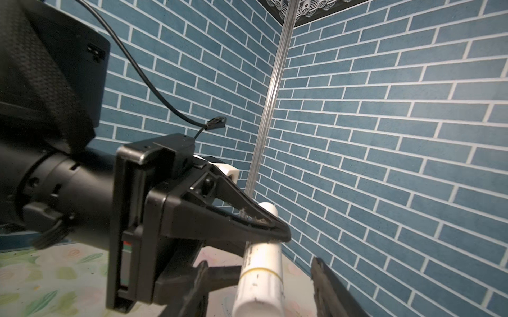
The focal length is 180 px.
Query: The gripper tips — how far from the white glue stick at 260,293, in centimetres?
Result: approx 1.2 cm
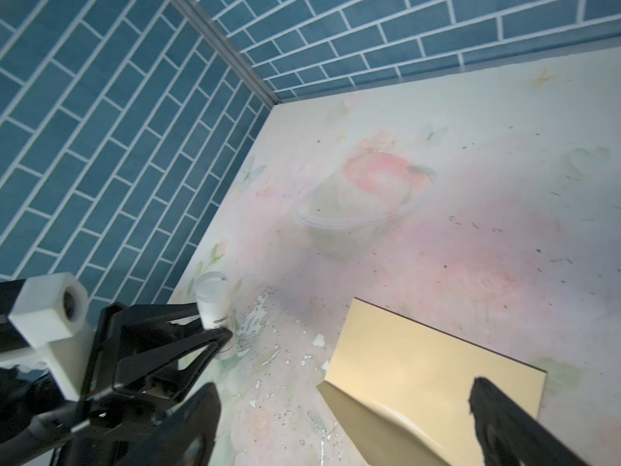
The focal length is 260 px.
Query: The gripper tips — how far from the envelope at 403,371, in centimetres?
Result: approx 23.9 cm
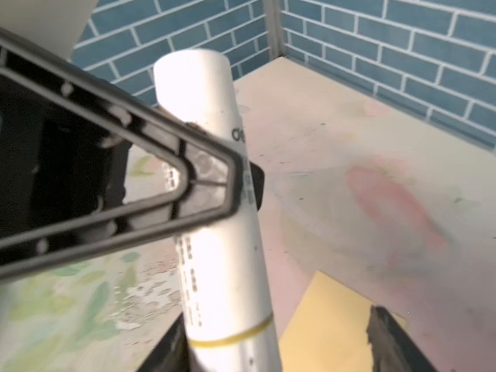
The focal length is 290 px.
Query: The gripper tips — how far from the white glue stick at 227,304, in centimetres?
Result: approx 2.7 cm
